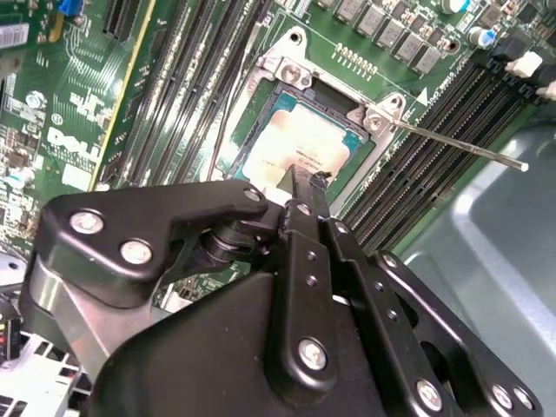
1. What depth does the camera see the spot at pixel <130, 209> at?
~7.7 cm
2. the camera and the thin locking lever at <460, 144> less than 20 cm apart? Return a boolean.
True
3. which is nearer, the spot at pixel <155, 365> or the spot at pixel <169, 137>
The spot at pixel <155, 365>
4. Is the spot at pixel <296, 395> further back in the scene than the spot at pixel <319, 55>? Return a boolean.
False
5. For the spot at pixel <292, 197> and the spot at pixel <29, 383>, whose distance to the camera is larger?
The spot at pixel <29, 383>
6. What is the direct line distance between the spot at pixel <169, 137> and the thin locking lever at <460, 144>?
~12.8 cm
